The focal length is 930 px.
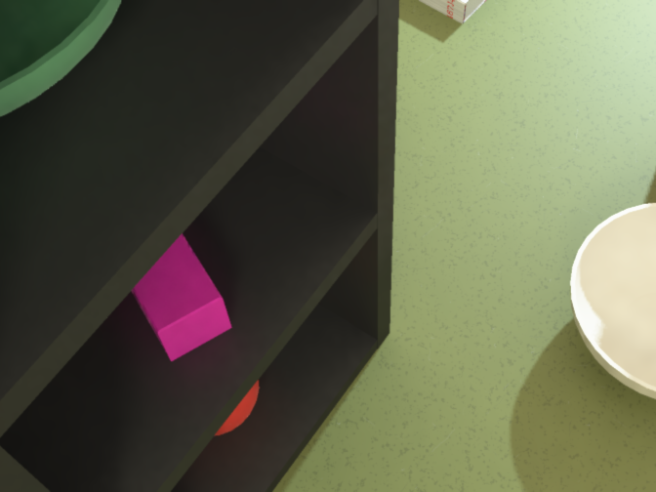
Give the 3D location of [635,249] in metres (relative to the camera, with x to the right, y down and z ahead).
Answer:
(0.238, 0.003, 0.726)

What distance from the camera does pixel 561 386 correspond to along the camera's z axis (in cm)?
69.6

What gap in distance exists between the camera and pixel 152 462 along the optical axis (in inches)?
18.78

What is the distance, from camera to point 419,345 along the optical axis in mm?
718

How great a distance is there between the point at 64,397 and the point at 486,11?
578mm

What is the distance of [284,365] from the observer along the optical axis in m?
0.70

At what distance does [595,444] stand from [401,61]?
1.274 ft

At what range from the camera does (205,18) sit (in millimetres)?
388

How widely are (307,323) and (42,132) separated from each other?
1.243 ft

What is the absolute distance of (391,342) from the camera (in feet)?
2.36

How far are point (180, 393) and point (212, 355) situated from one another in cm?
2.7

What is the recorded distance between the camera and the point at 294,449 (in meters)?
0.66

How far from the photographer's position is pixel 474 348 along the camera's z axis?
71.5cm

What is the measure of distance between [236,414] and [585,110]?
1.373ft

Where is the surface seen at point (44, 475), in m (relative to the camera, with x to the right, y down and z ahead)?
(-0.147, 0.119, 0.476)

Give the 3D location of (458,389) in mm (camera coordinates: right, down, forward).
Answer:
(98, 107, 698)

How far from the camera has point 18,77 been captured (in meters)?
0.32
